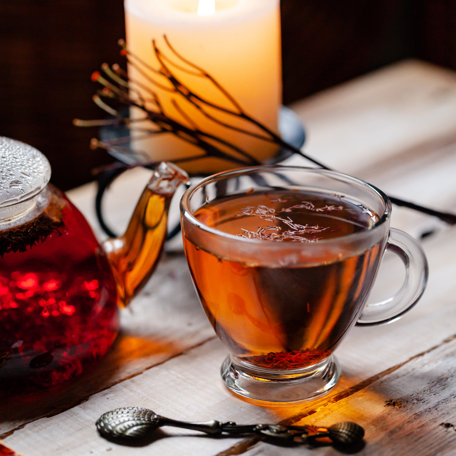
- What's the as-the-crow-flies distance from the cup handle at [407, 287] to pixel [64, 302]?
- Roughly 0.152 meters
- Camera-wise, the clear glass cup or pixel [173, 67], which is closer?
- The clear glass cup
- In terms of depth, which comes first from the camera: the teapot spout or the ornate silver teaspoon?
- The ornate silver teaspoon
